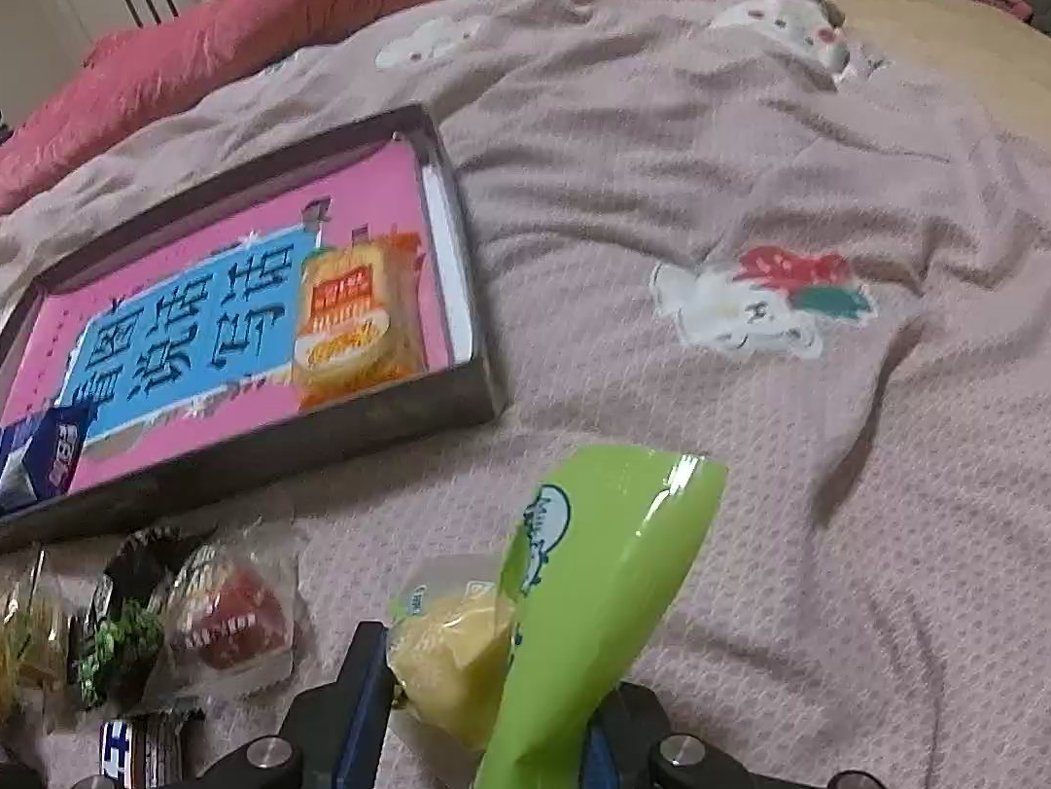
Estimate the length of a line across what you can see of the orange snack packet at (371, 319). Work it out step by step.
Real size ≈ 4.4 cm
Opposite edges: (297, 323), (418, 318)
Size in the image = sqrt((418 - 297)^2 + (323 - 318)^2) = 121 px
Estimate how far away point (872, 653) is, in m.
0.13
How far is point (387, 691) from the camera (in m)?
0.10
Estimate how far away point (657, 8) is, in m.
0.38
